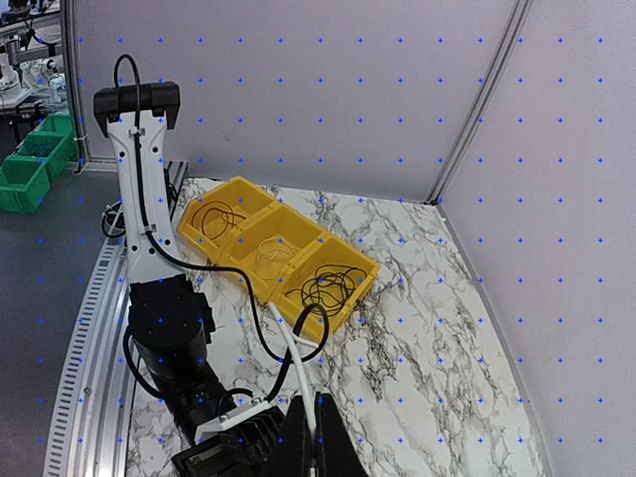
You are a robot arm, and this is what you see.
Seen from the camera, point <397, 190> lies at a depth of 100.1 cm.
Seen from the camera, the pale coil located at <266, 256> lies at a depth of 68.1 cm.
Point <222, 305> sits 58.0 cm from the camera.
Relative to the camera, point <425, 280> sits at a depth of 73.2 cm.
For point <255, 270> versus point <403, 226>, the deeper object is point <403, 226>.
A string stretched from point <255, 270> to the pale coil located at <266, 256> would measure 4.4 cm.
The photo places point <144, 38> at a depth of 62.9 cm.
